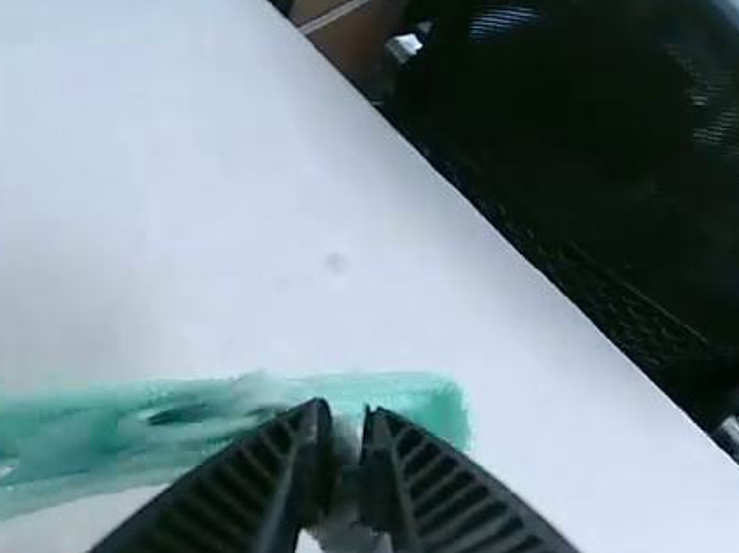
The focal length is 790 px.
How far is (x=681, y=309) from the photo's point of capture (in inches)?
26.15

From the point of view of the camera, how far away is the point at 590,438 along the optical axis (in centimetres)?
47.5

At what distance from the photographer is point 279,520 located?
0.105 m

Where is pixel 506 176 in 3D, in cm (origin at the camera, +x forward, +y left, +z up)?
(72.1, -12.5, 9.1)

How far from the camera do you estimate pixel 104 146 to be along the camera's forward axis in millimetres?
445

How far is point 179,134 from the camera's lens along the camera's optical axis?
0.474m

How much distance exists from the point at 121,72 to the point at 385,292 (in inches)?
8.05

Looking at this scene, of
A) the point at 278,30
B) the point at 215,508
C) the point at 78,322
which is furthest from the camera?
the point at 278,30

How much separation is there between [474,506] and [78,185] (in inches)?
14.55

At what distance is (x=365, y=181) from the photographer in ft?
1.702

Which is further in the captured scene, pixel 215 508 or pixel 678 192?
pixel 678 192

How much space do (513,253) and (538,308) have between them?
4.4 cm

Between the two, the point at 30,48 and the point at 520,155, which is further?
the point at 520,155

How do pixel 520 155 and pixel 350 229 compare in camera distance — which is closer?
pixel 350 229

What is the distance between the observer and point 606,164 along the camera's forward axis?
636 millimetres

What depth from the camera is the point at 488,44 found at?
2.186 ft

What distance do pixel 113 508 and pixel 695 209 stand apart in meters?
0.466

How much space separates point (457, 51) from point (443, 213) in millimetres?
230

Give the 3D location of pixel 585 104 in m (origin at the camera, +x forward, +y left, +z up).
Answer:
(0.622, -0.169, 0.135)

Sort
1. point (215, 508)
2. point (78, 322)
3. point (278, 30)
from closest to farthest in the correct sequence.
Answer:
1. point (215, 508)
2. point (78, 322)
3. point (278, 30)

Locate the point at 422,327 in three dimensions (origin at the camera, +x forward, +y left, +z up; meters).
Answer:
(0.469, -0.031, -0.030)

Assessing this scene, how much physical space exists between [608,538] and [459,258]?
19.1 cm

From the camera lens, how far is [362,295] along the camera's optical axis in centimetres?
46.3
